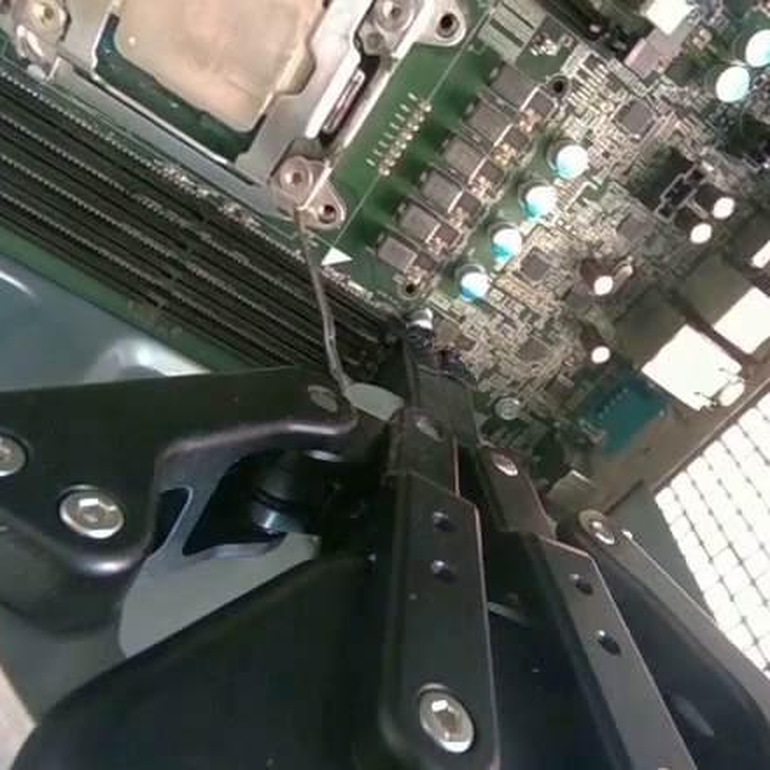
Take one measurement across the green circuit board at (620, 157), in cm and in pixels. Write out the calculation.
True span ≈ 9.2 cm
Edges: (461, 44), (732, 236)
Span in pixels = √((732 - 461)² + (236 - 44)²) = 332 px
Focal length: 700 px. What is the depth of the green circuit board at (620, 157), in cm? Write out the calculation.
Distance = focal length · true span / span in pixels = 700 · 9.2 / 332 = 19.4 cm
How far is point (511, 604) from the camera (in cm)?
9.4
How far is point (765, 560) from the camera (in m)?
0.156
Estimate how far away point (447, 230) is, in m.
0.195
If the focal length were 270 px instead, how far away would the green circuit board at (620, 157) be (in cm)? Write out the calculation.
Distance = focal length · true span / span in pixels = 270 · 9.2 / 332 = 7.5 cm
